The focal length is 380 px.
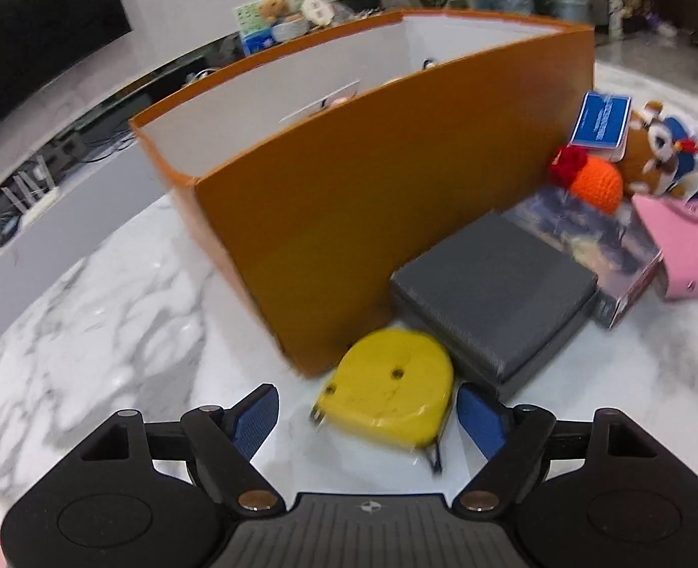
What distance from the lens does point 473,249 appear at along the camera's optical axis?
6.54 inches

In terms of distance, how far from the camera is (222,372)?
0.192 m

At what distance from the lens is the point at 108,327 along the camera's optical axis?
23.2 cm

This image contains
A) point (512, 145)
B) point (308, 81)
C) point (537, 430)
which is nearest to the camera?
point (537, 430)

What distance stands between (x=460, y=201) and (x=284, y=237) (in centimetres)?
9.4

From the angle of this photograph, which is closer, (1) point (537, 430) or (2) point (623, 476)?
(2) point (623, 476)

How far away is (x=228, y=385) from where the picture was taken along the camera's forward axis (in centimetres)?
18.5

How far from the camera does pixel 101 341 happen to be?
22.4 centimetres

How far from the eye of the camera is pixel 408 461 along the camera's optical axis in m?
0.144

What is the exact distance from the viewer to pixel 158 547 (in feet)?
0.141

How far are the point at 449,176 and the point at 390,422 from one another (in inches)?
4.31

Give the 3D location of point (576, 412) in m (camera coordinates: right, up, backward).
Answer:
(0.101, -0.057, -0.139)

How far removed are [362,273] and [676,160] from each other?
0.225 meters

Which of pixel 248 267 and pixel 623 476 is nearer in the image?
pixel 623 476

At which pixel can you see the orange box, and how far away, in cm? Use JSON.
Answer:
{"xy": [369, 225], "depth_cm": 15.0}

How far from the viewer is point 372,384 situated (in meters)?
0.143

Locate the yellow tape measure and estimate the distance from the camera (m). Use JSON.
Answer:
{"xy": [390, 385], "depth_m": 0.141}

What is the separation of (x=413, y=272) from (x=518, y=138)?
3.91 inches

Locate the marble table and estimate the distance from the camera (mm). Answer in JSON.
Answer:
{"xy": [116, 326], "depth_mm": 231}

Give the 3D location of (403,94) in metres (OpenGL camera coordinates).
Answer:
(0.019, 0.071, -0.127)

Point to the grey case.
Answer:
(494,291)
